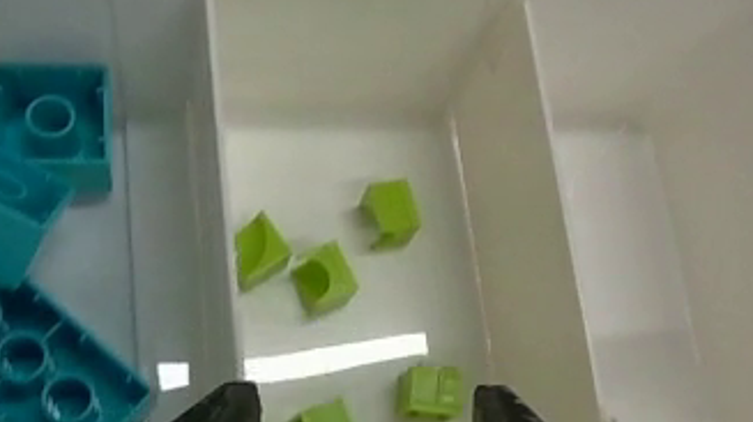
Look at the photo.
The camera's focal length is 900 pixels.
If the photo is revealed on screen with an upward wipe, which of the lime-green brick seen at (431, 390) or the lime-green lego seen at (323, 280) shows up first? -> the lime-green brick
Which of the lime-green lego seen at (323, 280) or the lime-green brick seen at (431, 390) survives longer if the picture is cropped upward from its bottom? -> the lime-green lego
